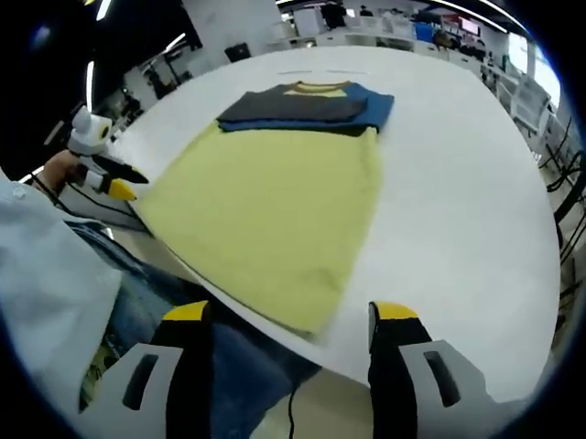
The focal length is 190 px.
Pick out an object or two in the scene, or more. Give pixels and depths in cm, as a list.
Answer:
- shirt (275, 197): 20.7 cm

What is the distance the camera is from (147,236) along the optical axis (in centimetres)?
24.2

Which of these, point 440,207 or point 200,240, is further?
point 200,240

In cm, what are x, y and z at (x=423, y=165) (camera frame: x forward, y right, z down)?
(18.1, 15.6, -6.4)

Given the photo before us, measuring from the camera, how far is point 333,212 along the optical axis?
17.8 centimetres

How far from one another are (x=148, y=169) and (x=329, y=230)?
444 mm

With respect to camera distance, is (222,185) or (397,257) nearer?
(397,257)

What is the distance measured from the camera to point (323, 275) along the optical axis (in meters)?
0.149

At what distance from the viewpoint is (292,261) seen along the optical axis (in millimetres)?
162

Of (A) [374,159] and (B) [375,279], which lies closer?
(B) [375,279]

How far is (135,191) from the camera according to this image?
332mm

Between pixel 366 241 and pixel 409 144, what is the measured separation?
0.505 ft

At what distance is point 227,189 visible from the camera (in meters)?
0.235

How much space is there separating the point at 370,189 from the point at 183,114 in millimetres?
682

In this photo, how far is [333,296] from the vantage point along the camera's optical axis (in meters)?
0.137

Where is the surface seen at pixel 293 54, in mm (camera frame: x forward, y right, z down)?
(711, 18, -834)

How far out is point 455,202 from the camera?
0.146 m

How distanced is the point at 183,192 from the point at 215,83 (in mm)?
797
